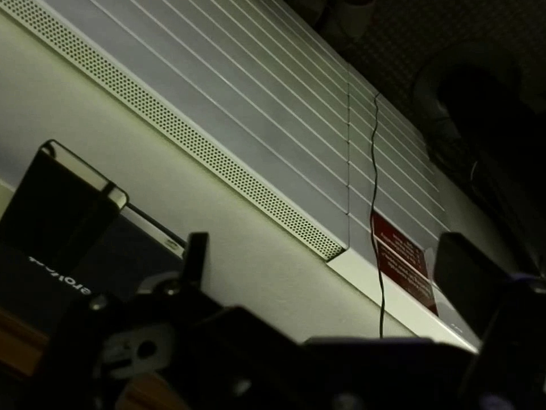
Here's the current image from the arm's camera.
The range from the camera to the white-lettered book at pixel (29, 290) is 0.386 m.
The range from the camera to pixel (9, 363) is 0.438 m.
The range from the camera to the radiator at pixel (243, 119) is 0.576 m.
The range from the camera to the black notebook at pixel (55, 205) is 0.299 m.
